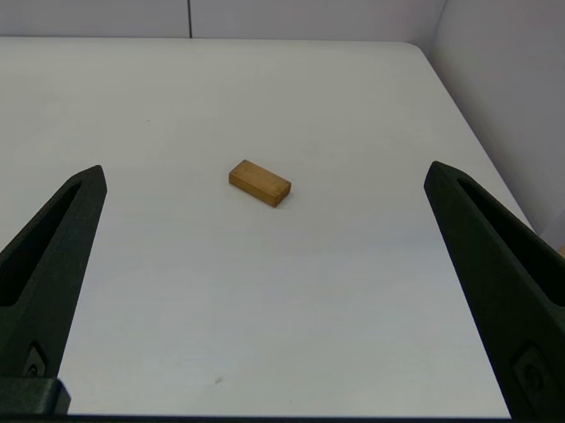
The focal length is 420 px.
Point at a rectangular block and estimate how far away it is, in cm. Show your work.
Pixel: (260, 182)
Edges: (233, 169), (285, 197)
Span in the image = sqrt((285 - 233)**2 + (197 - 169)**2) = 59 px
Actual span ~ 6.3 cm
Distance = focal length * actual span / span in the image = 420 * 6.3 / 59 = 44.8 cm
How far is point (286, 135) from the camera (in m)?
0.516
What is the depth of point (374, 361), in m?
0.307
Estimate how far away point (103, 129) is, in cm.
52.6
